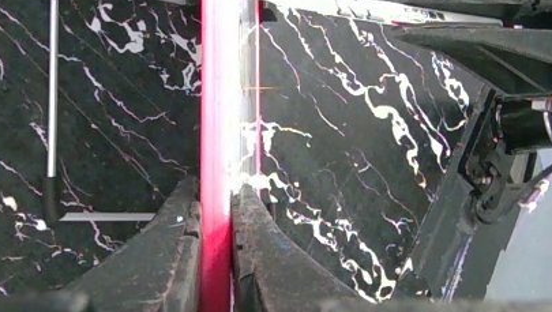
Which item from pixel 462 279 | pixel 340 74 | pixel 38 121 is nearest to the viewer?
pixel 38 121

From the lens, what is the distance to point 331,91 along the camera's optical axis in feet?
1.670

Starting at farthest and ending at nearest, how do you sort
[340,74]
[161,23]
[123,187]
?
1. [340,74]
2. [161,23]
3. [123,187]

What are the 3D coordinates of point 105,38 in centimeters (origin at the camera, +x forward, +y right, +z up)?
(37.0, -11.0, 7.6)

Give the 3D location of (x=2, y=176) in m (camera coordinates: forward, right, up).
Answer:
(0.320, -0.154, -0.012)

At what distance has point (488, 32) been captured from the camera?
0.270 m

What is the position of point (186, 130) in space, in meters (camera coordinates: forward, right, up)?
(0.405, -0.063, 0.018)

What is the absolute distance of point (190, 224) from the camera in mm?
110

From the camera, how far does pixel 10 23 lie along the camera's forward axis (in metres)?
0.329

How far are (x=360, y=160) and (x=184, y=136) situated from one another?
0.182 meters

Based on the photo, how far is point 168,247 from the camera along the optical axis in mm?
97

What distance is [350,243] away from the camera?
0.507 metres

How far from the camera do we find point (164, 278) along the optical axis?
8.4 centimetres

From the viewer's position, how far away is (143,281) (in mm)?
83

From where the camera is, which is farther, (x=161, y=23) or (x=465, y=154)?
(x=465, y=154)

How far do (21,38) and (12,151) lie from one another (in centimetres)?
6.7

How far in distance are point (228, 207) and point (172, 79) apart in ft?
0.977

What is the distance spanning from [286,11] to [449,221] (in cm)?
27.2

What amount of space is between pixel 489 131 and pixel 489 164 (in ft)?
0.117

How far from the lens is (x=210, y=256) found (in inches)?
4.46

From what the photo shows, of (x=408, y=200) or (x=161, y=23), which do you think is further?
(x=408, y=200)

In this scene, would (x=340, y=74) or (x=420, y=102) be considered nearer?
(x=340, y=74)

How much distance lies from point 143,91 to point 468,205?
1.259 ft
